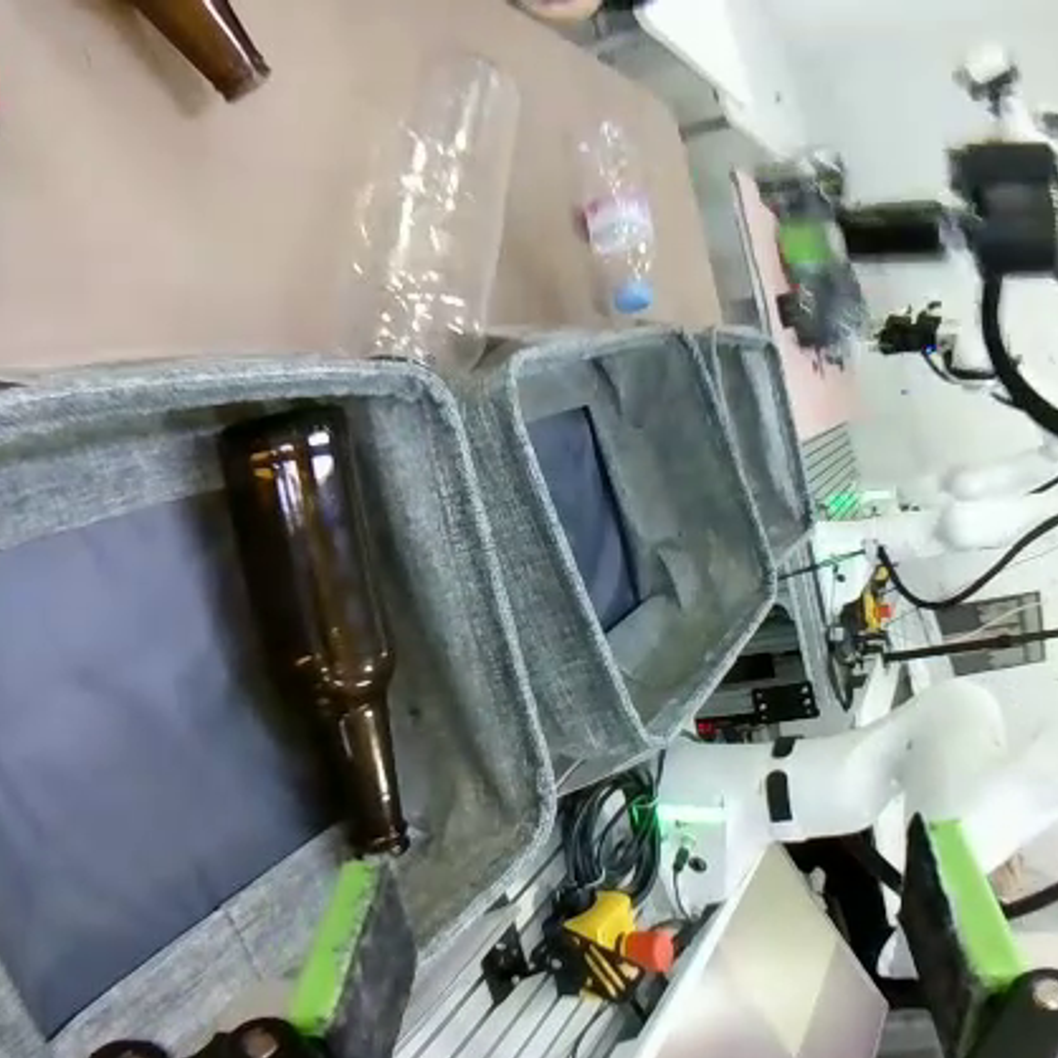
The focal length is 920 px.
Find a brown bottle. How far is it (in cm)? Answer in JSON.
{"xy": [289, 461], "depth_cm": 34.4}
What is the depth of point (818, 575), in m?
2.03
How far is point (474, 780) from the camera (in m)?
0.43
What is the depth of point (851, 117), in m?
2.86
